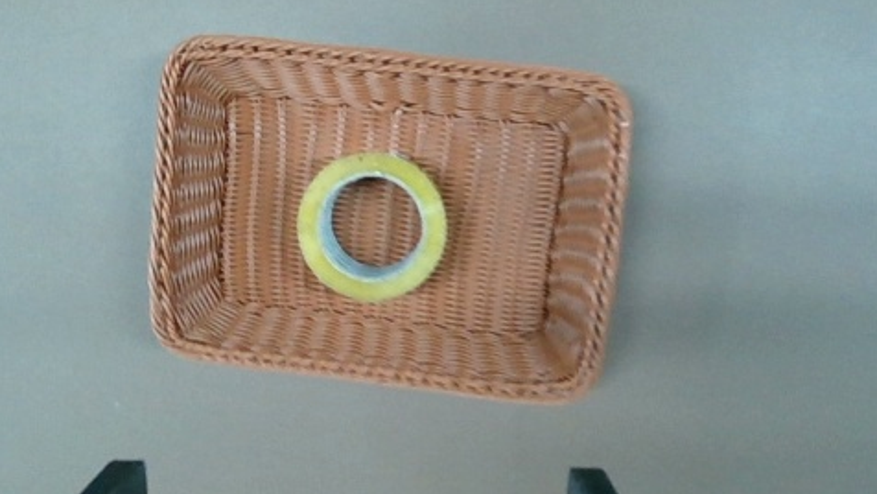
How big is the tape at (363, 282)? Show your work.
Actual size ≈ 11.4 cm
Edges: (297, 227), (446, 227)
Apparent size = 446 - 297 = 149 px
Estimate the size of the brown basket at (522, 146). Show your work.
Actual size ≈ 34.5 cm
Edges: (156, 195), (617, 243)
Apparent size = √((617 - 156)² + (243 - 195)²) = 463 px
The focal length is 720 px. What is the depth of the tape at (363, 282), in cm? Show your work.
Depth = focal length × actual size / apparent size = 720 × 11.4 / 149 = 55.1 cm
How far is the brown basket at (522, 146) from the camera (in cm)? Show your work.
Depth = focal length × actual size / apparent size = 720 × 34.5 / 463 = 53.7 cm
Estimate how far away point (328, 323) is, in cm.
59.2
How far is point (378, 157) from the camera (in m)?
0.53
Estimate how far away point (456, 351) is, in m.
0.57
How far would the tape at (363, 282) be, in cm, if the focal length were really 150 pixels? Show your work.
Depth = focal length × actual size / apparent size = 150 × 11.4 / 149 = 11.5 cm
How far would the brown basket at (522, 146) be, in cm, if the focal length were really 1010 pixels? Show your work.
Depth = focal length × actual size / apparent size = 1010 × 34.5 / 463 = 75.3 cm
